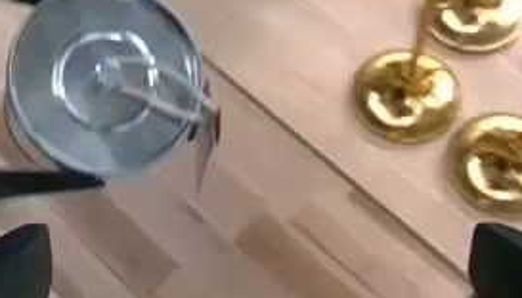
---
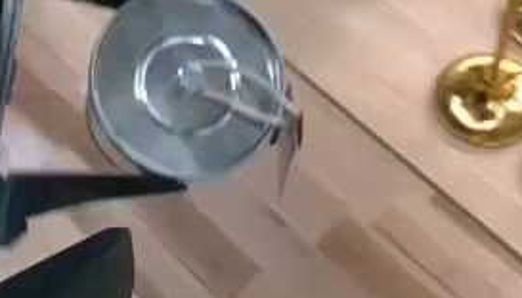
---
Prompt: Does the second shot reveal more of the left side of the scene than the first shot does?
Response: Yes.

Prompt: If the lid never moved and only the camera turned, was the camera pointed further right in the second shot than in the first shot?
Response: No.

